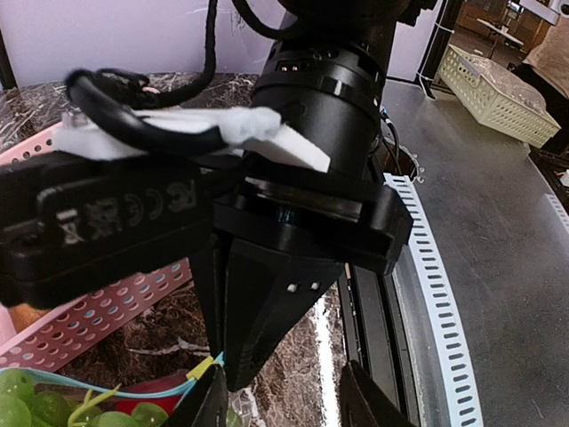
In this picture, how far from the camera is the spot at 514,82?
Maybe 501mm.
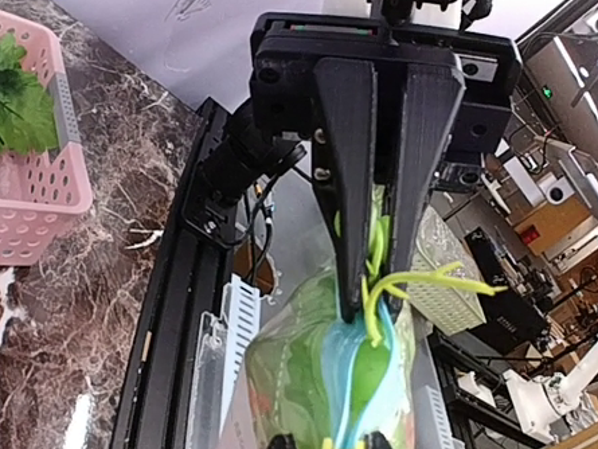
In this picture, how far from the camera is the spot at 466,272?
Maybe 836mm.
